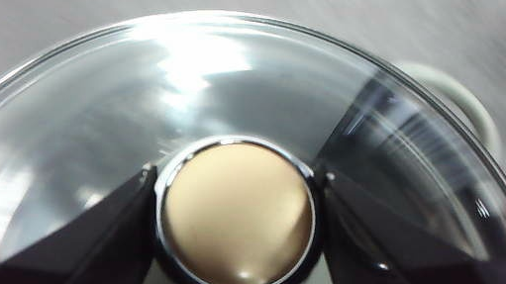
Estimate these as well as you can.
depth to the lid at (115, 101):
20.9 cm
